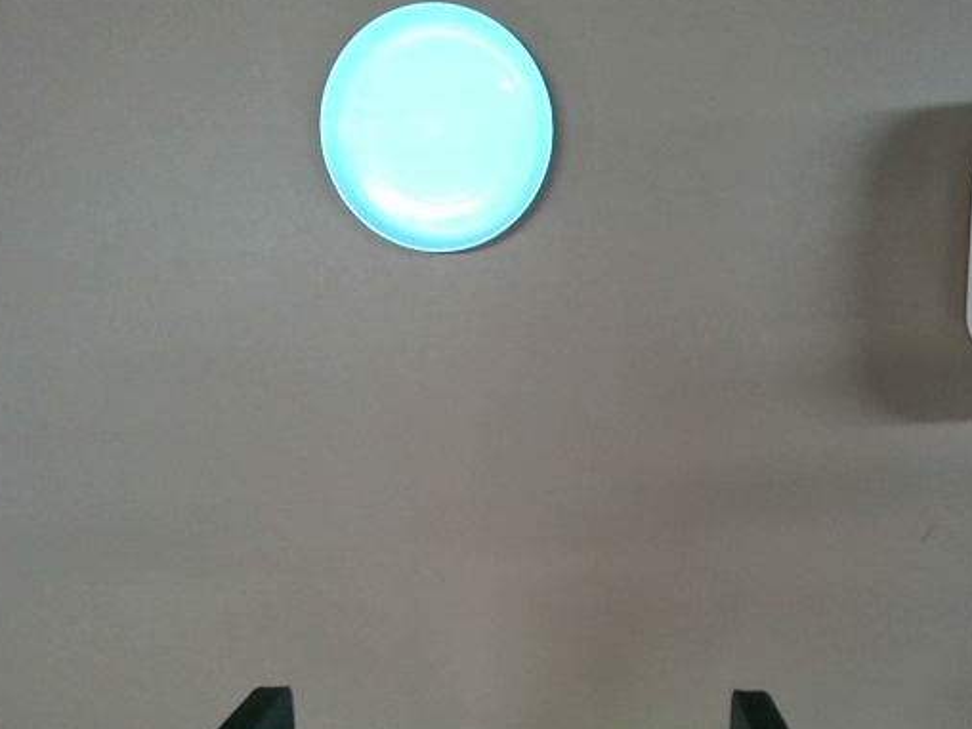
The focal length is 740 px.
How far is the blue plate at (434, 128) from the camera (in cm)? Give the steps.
Real span ≈ 18.4 cm
Edge pixels: (321, 126), (552, 126)
Span in the image = 552 − 321 = 231 px
Distance from the camera = focal length × real span / span in the image = 740 × 18.4 / 231 = 58.9 cm
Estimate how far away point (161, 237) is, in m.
0.623
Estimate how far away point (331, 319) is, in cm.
63.6
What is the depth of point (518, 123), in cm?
58.7
